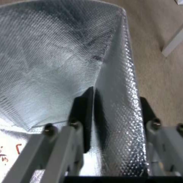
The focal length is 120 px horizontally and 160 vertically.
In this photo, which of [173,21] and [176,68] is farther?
[173,21]

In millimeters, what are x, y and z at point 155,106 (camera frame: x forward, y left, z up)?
(438, -235, -41)

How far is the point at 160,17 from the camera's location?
2.254 feet

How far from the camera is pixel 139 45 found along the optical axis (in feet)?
1.769

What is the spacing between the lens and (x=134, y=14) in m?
0.615

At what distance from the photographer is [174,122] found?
0.436 metres

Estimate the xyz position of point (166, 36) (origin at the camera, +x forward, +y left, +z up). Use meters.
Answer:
(0.636, -0.401, 0.221)

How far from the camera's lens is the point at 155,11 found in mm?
696

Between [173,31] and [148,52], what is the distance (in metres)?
0.279

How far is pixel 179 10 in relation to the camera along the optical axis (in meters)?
0.802

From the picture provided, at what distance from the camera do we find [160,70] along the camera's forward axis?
1.714 ft

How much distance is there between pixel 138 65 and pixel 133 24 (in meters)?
0.187

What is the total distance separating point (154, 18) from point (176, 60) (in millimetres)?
214

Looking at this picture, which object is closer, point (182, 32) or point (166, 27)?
point (182, 32)

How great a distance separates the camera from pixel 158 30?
24.81 inches

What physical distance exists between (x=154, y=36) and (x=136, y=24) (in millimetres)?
105
